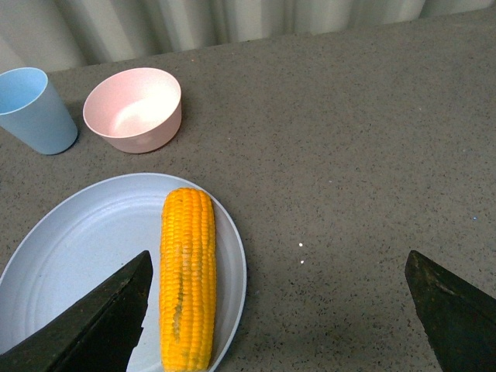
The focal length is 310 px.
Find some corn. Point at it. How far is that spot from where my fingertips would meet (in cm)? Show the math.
Where the fingertips would meet: pixel (272, 259), depth ≈ 10.0 cm
Corn: pixel (188, 270), depth ≈ 24.7 cm
Forward = object depth − fingertip depth = 24.7 − 10.0 = 14.7 cm
Right of the fingertips ≈ -5.6 cm
Down from the fingertips ≈ 4.2 cm
Straight-line distance = √(forward² + right² + down²) = √(14.7² + (-5.6)² + 4.2²) = 16.3 cm
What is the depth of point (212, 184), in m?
0.352
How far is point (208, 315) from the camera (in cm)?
24.0
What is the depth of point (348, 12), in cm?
49.4
